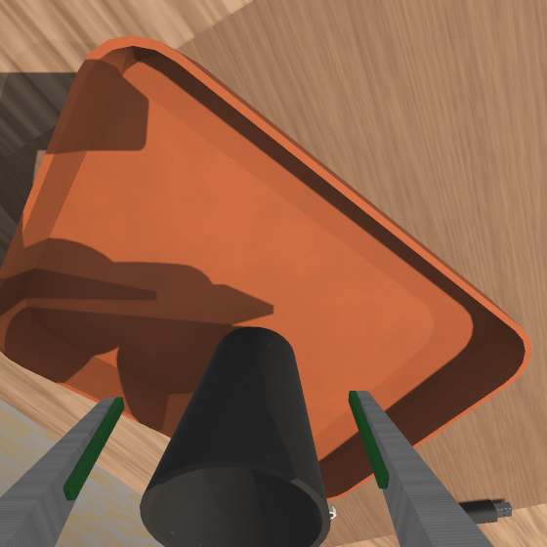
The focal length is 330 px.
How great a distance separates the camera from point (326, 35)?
131 mm

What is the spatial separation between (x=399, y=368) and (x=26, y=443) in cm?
215.8

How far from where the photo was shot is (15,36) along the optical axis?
13.5cm

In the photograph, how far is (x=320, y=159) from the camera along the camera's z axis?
5.97 inches

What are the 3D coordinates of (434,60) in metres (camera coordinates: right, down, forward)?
(0.065, -0.086, 0.133)

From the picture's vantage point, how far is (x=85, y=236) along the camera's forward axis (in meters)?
0.169

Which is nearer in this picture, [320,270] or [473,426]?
[320,270]

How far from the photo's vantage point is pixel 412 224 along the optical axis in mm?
164

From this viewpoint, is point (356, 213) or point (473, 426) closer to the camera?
point (356, 213)

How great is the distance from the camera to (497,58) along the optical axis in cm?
13.2

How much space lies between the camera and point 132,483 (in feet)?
0.888

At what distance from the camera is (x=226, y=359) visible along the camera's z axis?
0.164 meters

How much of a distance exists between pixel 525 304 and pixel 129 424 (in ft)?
0.877

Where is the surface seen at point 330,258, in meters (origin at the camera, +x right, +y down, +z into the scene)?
(0.030, -0.008, 0.170)

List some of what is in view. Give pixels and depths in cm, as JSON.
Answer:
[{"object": "tray", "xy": [228, 249], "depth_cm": 17.0}, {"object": "plug", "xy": [486, 511], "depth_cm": 25.6}, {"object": "nut", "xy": [332, 512], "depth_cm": 26.9}, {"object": "cup", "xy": [245, 433], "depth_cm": 11.8}]

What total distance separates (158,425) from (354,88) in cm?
20.6

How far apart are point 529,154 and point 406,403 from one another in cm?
15.6
